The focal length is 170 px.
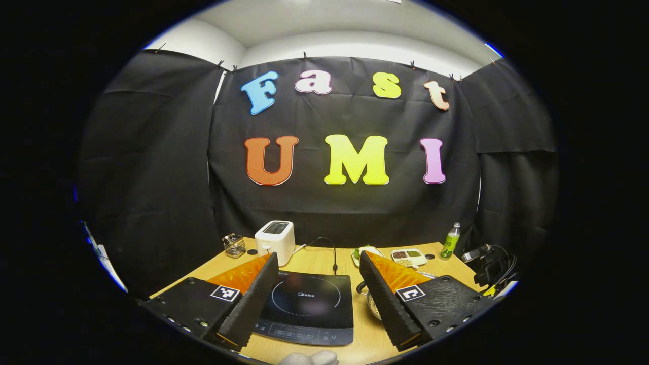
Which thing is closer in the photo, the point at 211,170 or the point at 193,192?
the point at 193,192

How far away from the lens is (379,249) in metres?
0.723

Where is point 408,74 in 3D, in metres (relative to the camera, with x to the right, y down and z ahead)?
(0.586, -0.857, 0.744)

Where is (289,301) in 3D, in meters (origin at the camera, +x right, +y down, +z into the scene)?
(-0.092, 0.365, 0.329)

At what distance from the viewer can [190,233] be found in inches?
24.49

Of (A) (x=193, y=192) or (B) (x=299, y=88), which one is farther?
(B) (x=299, y=88)

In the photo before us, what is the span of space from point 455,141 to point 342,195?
2.650 ft

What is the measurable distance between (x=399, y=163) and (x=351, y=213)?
15.73 inches

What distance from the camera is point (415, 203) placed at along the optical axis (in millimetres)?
792

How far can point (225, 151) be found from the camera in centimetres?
79.1

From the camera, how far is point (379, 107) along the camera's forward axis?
79.5 centimetres

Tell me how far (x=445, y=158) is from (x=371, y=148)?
47.7cm

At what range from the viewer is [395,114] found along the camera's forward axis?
79.4cm

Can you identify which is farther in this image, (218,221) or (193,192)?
(218,221)

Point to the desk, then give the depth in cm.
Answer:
(314, 261), 62.7 cm

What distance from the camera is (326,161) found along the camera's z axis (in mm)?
834

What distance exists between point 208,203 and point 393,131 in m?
1.158

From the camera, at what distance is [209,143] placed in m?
0.773
